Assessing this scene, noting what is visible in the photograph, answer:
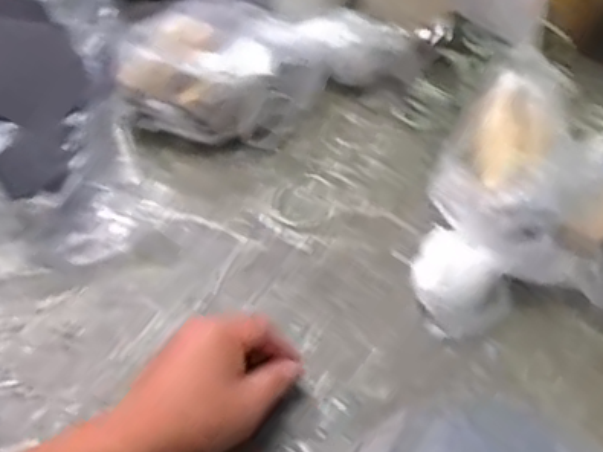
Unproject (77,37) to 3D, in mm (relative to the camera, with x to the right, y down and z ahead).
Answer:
(-172, -144, 698)

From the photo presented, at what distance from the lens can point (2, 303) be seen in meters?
0.619

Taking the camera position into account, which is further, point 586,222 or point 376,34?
point 376,34

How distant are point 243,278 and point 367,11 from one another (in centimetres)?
26.1

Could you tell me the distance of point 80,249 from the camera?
643 millimetres

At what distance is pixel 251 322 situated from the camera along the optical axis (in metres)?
0.549

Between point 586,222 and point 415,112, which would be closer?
point 586,222

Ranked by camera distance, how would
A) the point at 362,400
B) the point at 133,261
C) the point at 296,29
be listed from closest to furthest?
the point at 362,400, the point at 133,261, the point at 296,29

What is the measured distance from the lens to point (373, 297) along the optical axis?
63.7cm

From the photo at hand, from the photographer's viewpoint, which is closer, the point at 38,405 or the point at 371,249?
the point at 38,405

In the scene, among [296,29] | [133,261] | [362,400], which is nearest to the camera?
[362,400]

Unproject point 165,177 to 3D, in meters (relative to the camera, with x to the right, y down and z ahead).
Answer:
(-0.101, -0.036, 0.685)

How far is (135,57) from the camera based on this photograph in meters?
0.674

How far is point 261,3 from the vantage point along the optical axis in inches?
30.75

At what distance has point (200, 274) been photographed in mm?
643

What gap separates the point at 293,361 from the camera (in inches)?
22.97

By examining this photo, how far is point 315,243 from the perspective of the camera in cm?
66.0

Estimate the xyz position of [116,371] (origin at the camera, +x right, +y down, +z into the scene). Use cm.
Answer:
(-11.8, 9.3, 59.9)

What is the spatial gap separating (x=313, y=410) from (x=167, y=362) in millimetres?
107

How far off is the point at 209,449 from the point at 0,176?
25.0 centimetres

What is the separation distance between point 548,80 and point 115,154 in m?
0.320

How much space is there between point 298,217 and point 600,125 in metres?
0.251

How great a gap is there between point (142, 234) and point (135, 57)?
0.132 m
